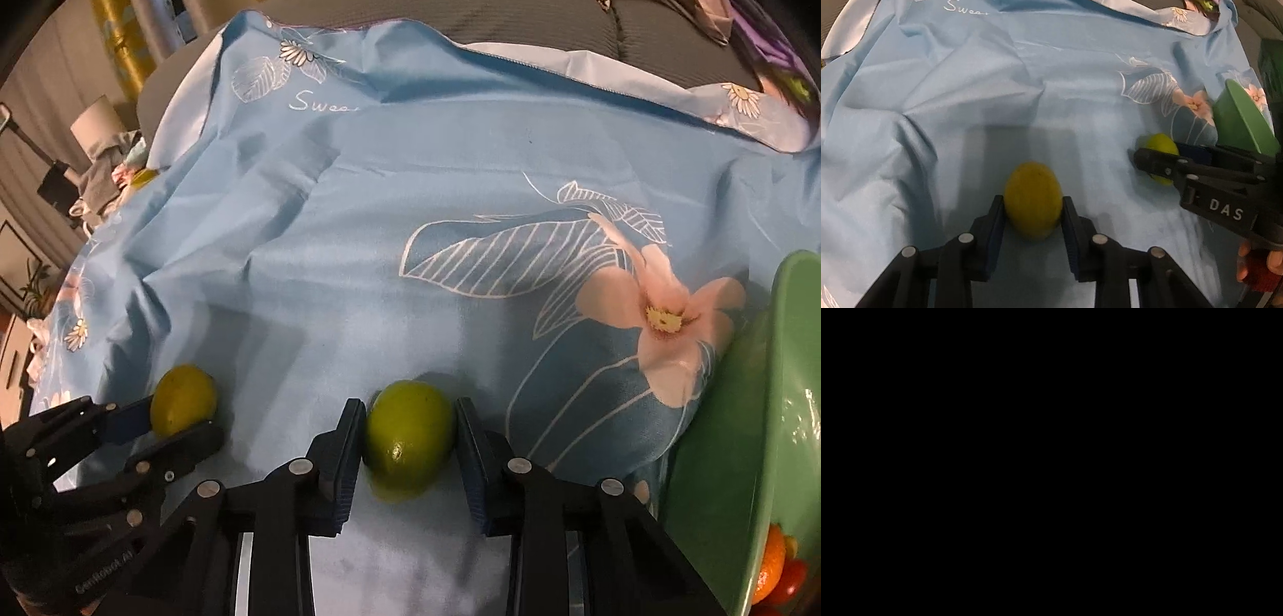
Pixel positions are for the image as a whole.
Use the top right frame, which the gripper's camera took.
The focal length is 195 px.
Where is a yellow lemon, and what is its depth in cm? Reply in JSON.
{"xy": [1032, 199], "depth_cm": 9.7}
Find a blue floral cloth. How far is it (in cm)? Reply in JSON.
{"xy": [970, 87], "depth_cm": 13.3}
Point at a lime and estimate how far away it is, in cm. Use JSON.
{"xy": [1160, 143], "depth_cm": 13.7}
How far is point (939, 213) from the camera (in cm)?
11.5
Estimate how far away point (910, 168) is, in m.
0.105
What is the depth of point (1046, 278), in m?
0.105
